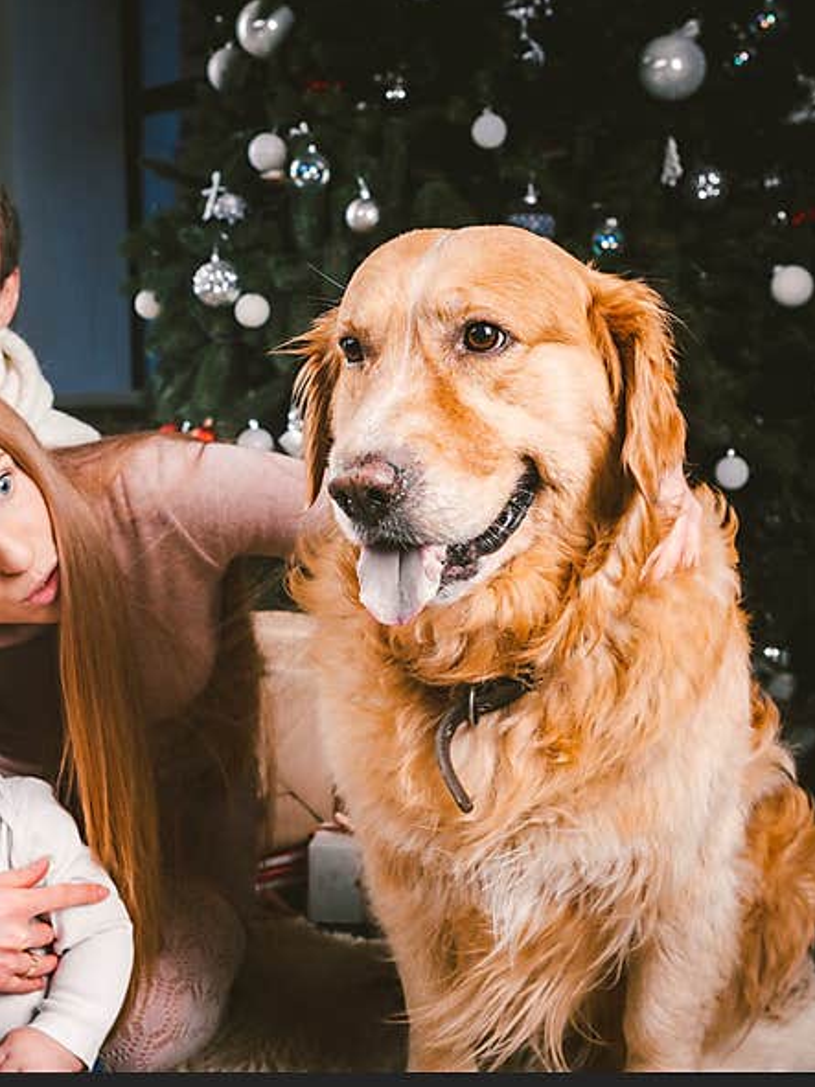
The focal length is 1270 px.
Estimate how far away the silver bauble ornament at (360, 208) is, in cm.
147.9
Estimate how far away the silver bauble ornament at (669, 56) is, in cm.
149.8
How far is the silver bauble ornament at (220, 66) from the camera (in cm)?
218.0
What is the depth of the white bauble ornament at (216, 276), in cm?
167.8
